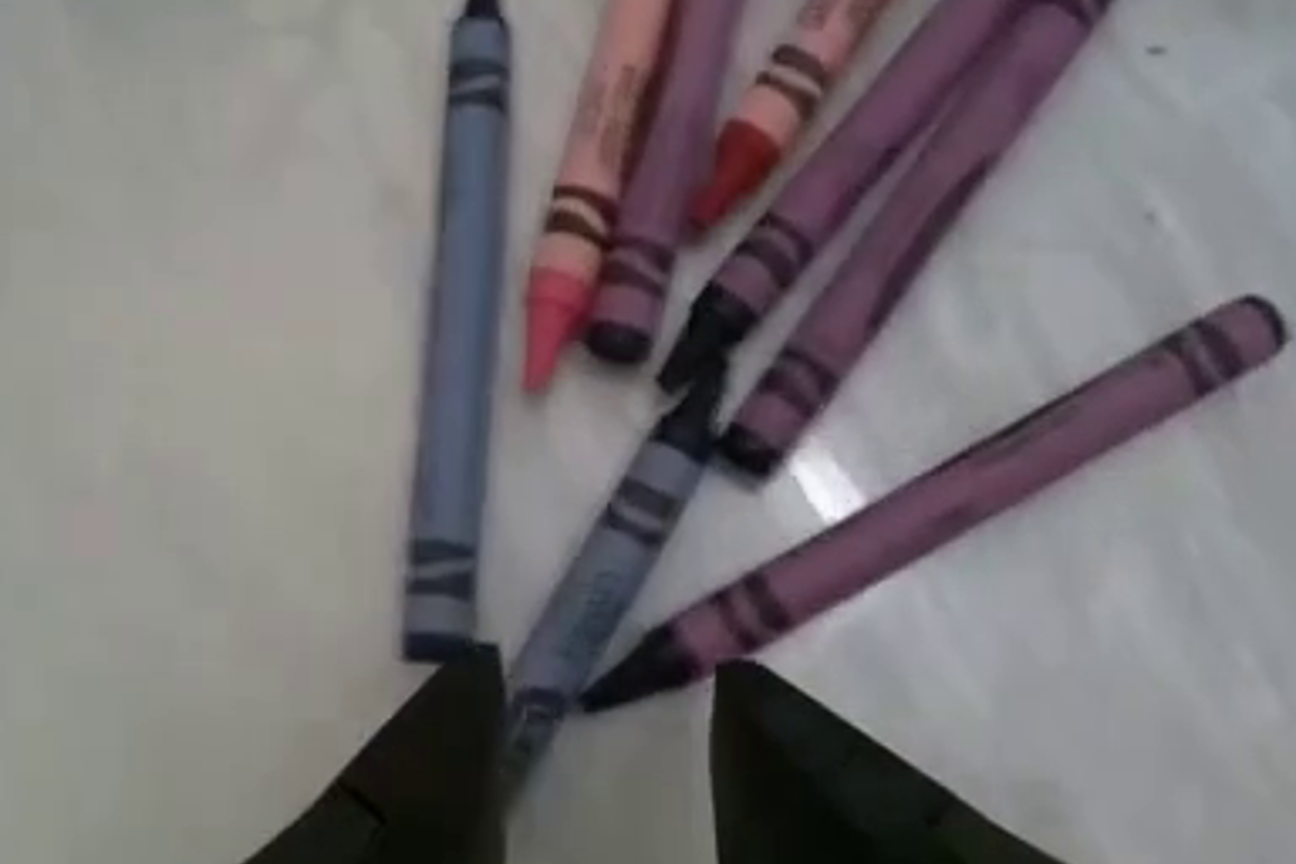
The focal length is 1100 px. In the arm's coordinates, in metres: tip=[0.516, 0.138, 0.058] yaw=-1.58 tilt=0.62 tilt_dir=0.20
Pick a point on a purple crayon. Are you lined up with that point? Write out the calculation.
Purple crayon: pixel (690, 75)
Where the gripper would land, going straight down: (624, 720)
Gap right in the image ~ 0.011 m
Gap up in the image ~ 0.087 m
Image right, in the arm's axes = (cos(yaw), sin(yaw)) = (cos(-1.58), sin(-1.58)) = (-0.009, -1.000)
Image up, in the arm's axes = (-sin(yaw), cos(yaw)) = (1.000, -0.009)
Move = gap right * image right + gap up * image up = 0.011 * (-0.009, -1.000) + 0.087 * (1.000, -0.009) = (0.087, -0.012) m
Goal = tip + move = (0.516, 0.138) + (0.087, -0.012) = (0.603, 0.126) m
Length of the move = sqrt(0.087**2 + (-0.012)**2) = 0.088 m
Lined up (within 0.02 m)? 0.088 >= 0.02, so no
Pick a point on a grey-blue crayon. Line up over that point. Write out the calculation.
Grey-blue crayon: pixel (480, 55)
Where the gripper would land, going straight down: (624, 720)
Gap right in the image ~ -0.018 m
Gap up in the image ~ 0.092 m
Image right, in the arm's axes = (cos(yaw), sin(yaw)) = (cos(-1.58), sin(-1.58)) = (-0.009, -1.000)
Image up, in the arm's axes = (-sin(yaw), cos(yaw)) = (1.000, -0.009)
Move = gap right * image right + gap up * image up = -0.018 * (-0.009, -1.000) + 0.092 * (1.000, -0.009) = (0.092, 0.017) m
Goal = tip + move = (0.516, 0.138) + (0.092, 0.017) = (0.608, 0.155) m
Length of the move = sqrt(0.092**2 + 0.017**2) = 0.094 m
Lined up before moving (within 0.02 m)? 0.094 >= 0.02, so no
